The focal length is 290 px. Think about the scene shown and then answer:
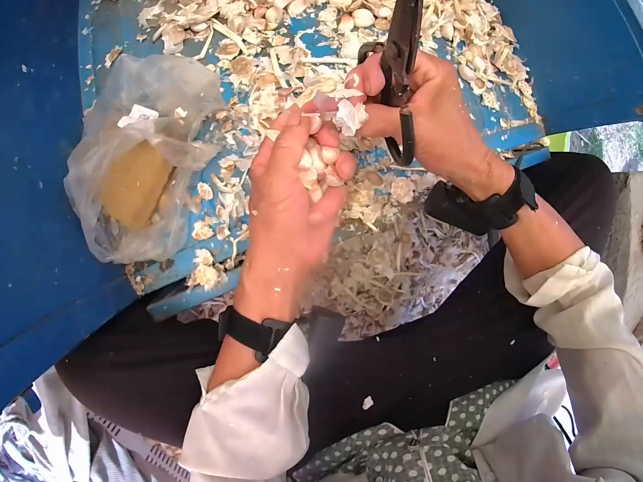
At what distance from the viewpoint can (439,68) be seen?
6.22 inches

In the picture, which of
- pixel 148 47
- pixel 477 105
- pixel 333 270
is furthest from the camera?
pixel 333 270

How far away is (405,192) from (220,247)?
19.9 centimetres

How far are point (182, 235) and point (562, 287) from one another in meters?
0.36

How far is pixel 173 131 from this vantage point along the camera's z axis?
22.5 cm

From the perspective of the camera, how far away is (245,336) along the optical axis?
0.677ft

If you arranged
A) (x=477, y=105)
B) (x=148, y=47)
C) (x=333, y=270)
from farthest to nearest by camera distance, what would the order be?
(x=333, y=270), (x=477, y=105), (x=148, y=47)

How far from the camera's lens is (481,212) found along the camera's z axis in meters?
0.21

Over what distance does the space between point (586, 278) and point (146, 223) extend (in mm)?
425

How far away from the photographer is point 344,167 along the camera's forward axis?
199mm

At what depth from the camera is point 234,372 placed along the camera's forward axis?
20.3 cm

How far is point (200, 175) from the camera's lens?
0.27 m

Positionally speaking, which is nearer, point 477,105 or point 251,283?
point 251,283

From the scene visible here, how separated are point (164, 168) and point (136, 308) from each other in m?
0.15

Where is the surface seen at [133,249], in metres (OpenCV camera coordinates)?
(-0.182, 0.008, 0.235)

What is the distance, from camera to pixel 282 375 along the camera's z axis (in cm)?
20.1

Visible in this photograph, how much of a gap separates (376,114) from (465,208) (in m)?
0.12

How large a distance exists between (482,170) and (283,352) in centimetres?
20.0

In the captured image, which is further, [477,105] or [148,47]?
[477,105]

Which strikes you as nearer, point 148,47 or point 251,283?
point 251,283

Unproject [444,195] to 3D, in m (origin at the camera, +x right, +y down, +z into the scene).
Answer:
(0.114, -0.043, 0.248)

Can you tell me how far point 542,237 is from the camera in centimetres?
19.4

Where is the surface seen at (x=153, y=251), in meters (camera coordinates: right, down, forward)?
(-0.161, 0.010, 0.242)
